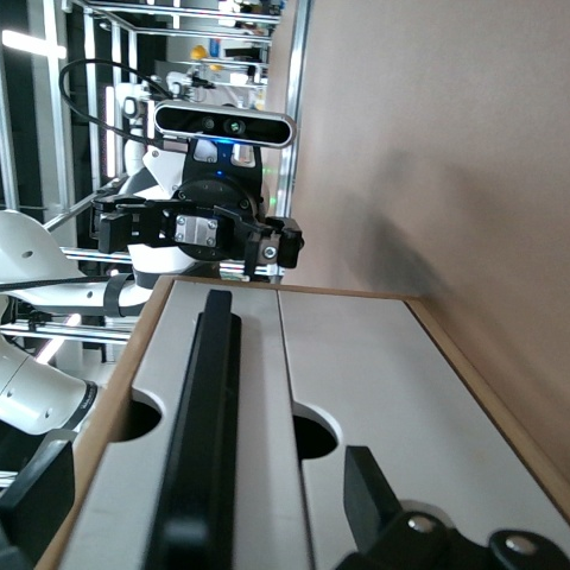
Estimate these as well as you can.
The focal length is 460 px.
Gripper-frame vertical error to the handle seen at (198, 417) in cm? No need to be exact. up: 1 cm
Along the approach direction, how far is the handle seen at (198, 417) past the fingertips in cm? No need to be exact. 1 cm
